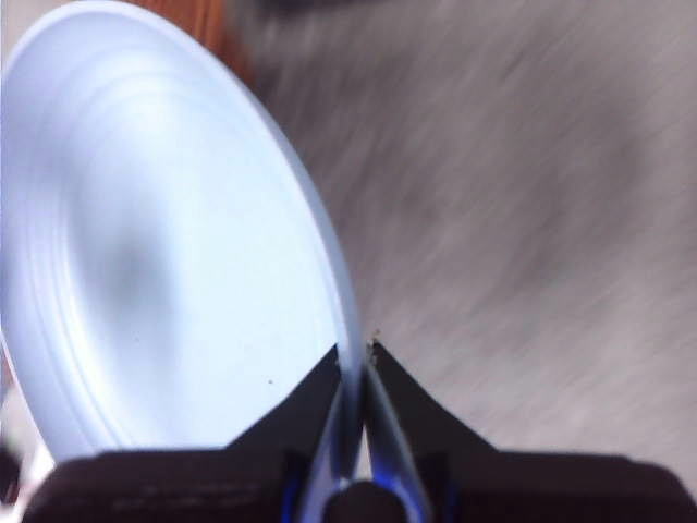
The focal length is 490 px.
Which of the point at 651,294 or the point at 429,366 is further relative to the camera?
the point at 429,366

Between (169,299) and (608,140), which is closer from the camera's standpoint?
(169,299)

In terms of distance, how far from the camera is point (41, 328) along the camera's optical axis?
0.716 feet

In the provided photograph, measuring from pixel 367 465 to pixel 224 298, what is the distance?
0.275 ft

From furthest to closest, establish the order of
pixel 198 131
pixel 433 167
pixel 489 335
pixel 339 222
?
pixel 339 222
pixel 433 167
pixel 489 335
pixel 198 131

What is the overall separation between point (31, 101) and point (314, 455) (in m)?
0.180

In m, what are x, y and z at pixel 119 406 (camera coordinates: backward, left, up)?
(-0.213, 0.103, -0.063)

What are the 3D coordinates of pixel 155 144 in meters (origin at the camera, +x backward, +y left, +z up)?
(-0.176, 0.072, 0.041)

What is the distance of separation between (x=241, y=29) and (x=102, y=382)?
256 mm

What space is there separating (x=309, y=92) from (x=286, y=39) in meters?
0.044

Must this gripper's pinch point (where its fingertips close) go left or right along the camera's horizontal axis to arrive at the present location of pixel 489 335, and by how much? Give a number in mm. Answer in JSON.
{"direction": "right", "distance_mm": 64}

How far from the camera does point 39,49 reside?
0.550 feet

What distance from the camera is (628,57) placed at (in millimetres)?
216

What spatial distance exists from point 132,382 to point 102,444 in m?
0.031

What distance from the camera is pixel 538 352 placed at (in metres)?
0.228

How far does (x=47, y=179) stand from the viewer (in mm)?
203

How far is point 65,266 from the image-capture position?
21.4 centimetres

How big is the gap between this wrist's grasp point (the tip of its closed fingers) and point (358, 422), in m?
0.013

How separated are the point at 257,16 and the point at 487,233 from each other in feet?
0.744

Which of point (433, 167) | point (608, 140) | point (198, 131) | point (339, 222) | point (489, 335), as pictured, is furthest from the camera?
point (339, 222)

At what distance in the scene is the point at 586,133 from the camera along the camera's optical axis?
223 millimetres

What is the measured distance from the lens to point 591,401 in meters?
0.215

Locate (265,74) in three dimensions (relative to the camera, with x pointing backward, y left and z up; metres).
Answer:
(-0.333, 0.062, 0.126)

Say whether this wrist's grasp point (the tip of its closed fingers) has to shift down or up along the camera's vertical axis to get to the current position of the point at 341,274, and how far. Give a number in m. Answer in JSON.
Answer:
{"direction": "up", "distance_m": 0.026}

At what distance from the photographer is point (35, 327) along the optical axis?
0.713ft

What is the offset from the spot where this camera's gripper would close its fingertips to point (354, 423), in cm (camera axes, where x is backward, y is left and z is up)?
(1.1, 0.2, -0.8)
